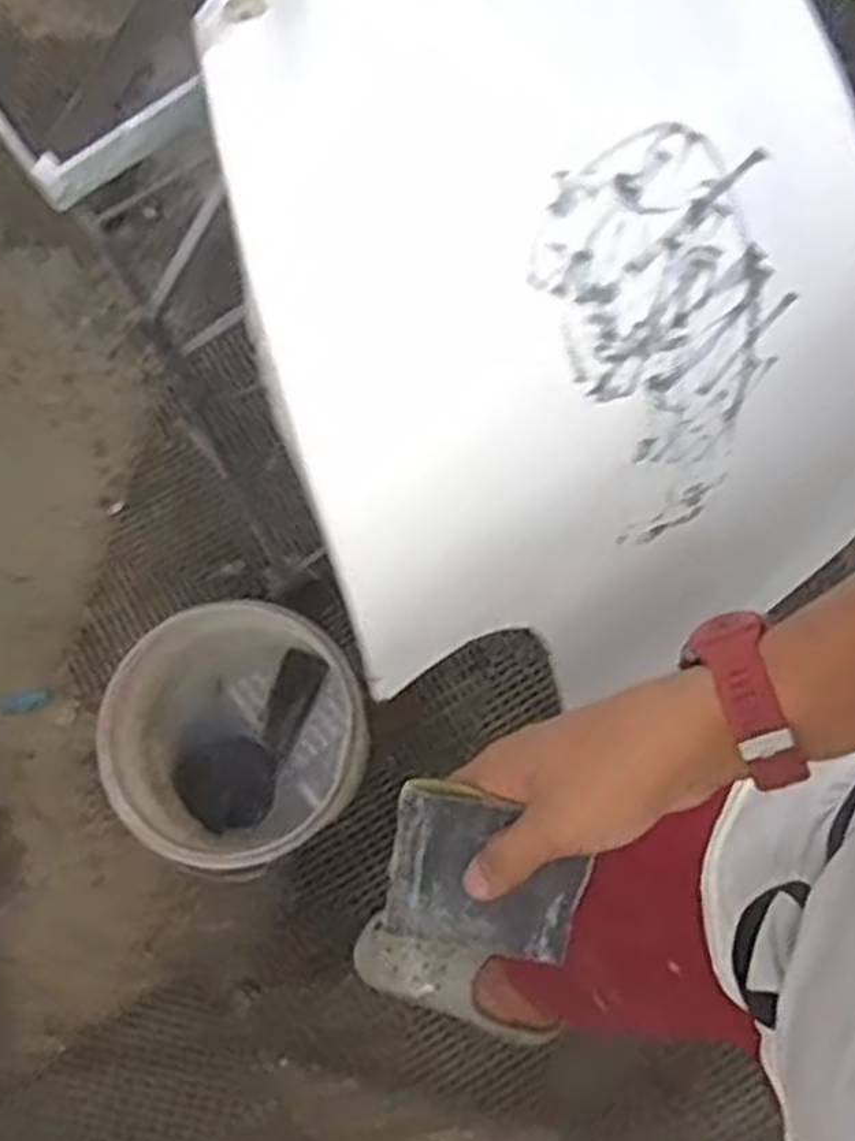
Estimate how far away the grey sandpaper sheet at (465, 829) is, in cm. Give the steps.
Opposite edges: (391, 847), (582, 897)
Real span ≈ 9.5 cm
Span in pixels = √((582 − 391)² + (897 − 847)²) = 197 px
Focal length ≈ 1020 px
Depth = focal length × real span / span in pixels = 1020 × 9.5 / 197 = 49.2 cm
